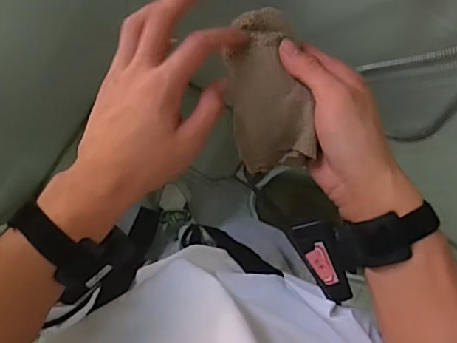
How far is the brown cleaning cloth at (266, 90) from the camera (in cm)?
42.9
